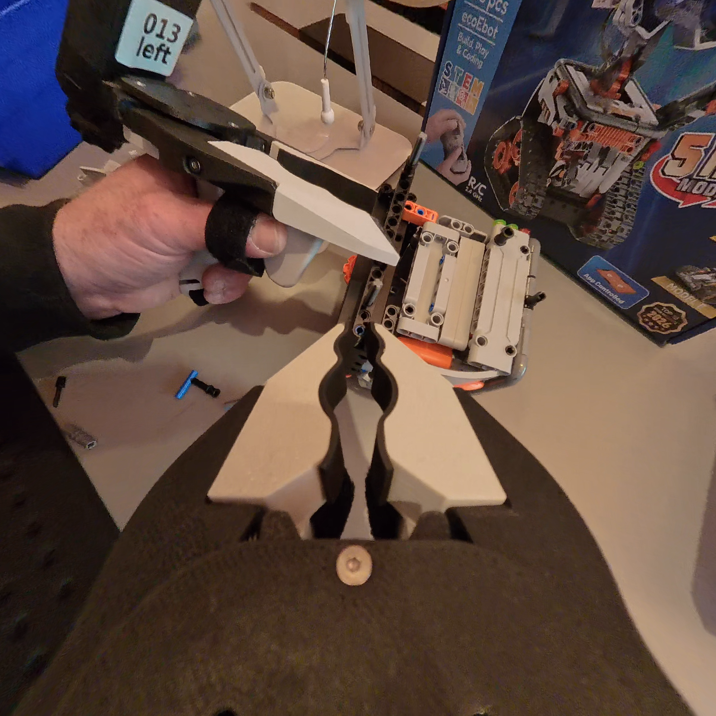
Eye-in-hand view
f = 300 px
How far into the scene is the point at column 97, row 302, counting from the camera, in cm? About 18.5cm
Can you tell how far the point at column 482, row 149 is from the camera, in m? About 0.290m
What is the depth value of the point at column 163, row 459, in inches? About 8.5in
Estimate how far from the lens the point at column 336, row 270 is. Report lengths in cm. About 28.9cm
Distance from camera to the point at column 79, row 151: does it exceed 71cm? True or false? False
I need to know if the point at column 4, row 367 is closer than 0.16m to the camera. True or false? False
